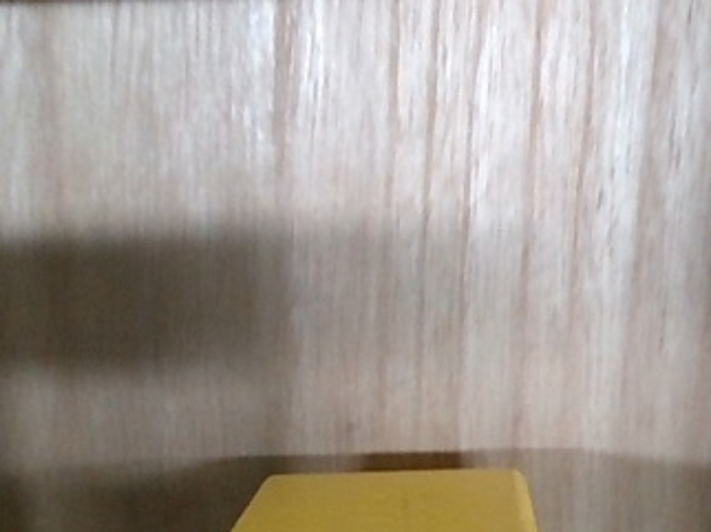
Q1. More than 8 centimeters between the camera and the drawer floor at (312, 252)?
A1. Yes

Q2. Report the depth value at the surface at (361, 464).
A2. About 18.1 centimeters

Q3. Give the depth of the surface at (444, 3) relative to the camera.
A3. About 16.3 centimeters

Q4. How far off is the surface at (54, 49) from whoever took this picture?
A4. About 17.4 centimeters

Q5. depth from camera for the surface at (347, 323)
A5. About 17.7 centimeters

Q6. Depth reading at the surface at (599, 270)?
A6. About 16.6 centimeters

